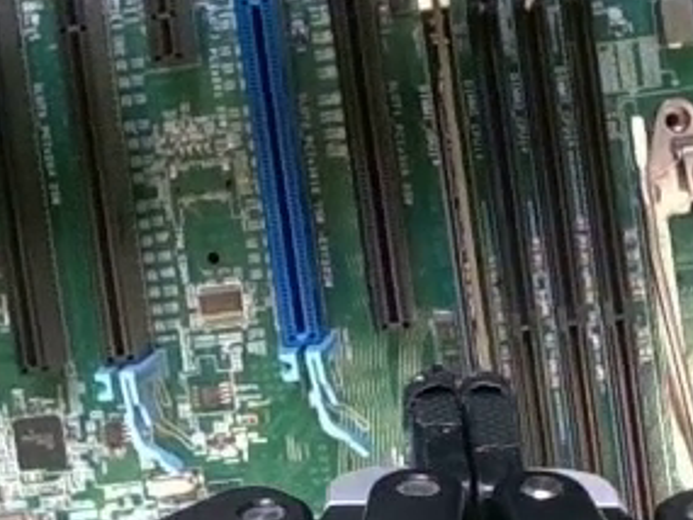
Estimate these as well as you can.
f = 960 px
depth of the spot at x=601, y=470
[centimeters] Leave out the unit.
21.6

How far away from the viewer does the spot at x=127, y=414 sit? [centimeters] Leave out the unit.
21.2

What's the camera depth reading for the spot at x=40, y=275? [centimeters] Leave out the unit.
22.2

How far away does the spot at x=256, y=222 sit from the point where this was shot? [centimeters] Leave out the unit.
22.0

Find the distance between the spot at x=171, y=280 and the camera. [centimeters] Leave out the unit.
22.4

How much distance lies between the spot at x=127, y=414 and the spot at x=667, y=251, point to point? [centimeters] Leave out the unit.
12.2

